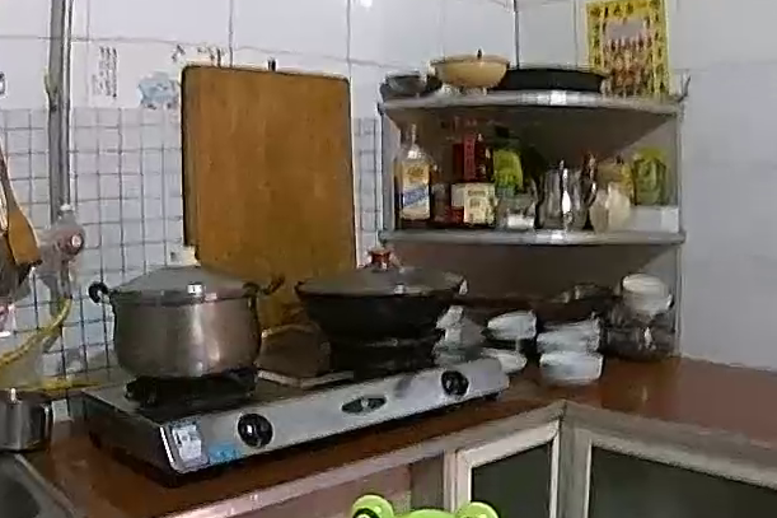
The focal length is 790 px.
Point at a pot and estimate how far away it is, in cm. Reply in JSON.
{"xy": [181, 318], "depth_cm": 116.3}
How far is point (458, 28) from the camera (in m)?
2.00
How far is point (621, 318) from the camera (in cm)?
192.2
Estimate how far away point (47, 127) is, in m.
1.30
